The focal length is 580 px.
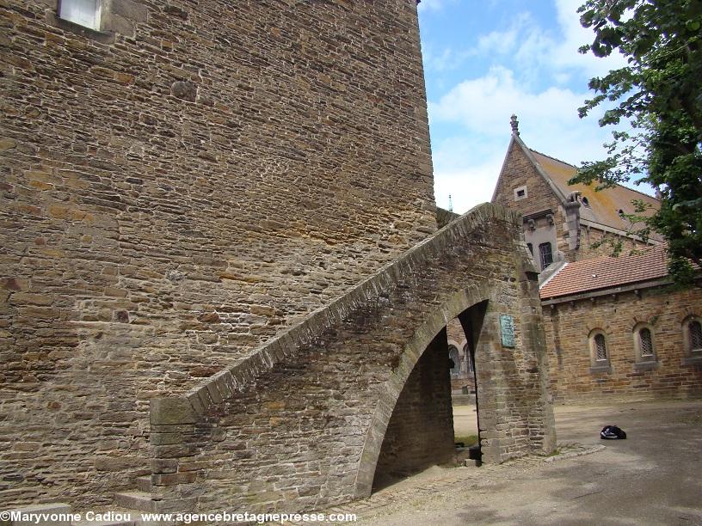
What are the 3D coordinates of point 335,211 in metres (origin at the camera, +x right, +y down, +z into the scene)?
(-0.29, -1.00, 11.34)

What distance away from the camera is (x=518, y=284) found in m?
11.9

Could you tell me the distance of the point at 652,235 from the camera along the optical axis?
3862cm

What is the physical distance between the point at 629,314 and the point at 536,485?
15.9 meters

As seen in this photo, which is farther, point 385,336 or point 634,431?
point 634,431

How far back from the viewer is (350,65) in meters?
12.4

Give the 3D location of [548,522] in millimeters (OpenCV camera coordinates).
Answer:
(2219, 2924, 6527)

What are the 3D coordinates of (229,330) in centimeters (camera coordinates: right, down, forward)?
(-193, 107, 922)

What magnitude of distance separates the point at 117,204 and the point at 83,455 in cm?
347

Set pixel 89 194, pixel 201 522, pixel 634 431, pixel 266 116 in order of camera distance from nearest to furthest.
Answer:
1. pixel 201 522
2. pixel 89 194
3. pixel 266 116
4. pixel 634 431

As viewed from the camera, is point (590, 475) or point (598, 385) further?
point (598, 385)

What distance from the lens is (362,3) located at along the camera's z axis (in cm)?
1302

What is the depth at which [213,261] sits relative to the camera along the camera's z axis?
9266 millimetres

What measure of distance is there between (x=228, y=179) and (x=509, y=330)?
6.07 metres

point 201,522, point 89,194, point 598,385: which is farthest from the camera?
point 598,385

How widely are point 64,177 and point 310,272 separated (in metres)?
4.33

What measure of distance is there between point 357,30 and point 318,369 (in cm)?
816

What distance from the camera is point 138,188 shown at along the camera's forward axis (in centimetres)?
872

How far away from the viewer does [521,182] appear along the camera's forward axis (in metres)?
36.8

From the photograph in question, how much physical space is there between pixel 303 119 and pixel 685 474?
880cm

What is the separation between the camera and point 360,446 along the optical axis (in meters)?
8.26

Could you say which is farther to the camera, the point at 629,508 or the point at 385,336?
the point at 385,336

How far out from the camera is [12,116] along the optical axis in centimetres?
775
